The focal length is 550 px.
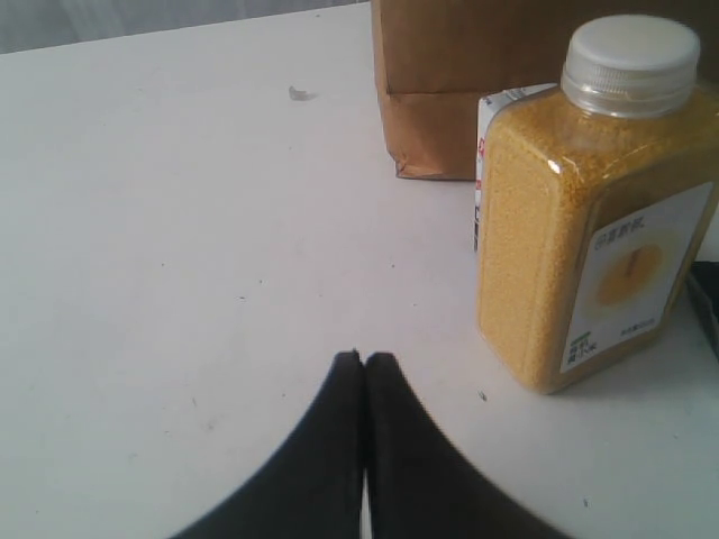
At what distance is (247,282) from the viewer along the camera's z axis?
299 millimetres

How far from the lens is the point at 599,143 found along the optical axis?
16.4 centimetres

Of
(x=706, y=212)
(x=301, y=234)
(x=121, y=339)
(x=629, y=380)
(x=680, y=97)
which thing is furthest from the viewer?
(x=301, y=234)

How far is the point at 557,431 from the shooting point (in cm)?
21.7

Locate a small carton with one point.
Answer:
[484, 120]

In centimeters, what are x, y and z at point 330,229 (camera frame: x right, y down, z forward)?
(-1.6, -0.9, 32.8)

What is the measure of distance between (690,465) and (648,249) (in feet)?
0.268

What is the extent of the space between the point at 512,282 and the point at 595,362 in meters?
0.055

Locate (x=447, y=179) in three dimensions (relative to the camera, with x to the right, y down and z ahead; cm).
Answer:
(5.7, -4.2, 35.1)

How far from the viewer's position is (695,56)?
0.157 metres

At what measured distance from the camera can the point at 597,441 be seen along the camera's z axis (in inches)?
8.34

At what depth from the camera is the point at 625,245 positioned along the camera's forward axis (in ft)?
0.598

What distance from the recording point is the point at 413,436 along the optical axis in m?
0.083

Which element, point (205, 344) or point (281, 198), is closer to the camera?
point (205, 344)

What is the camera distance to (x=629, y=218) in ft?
0.570

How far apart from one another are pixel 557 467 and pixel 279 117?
1.093 ft

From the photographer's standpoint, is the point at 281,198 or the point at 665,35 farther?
the point at 281,198

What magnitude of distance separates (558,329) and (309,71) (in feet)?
1.262
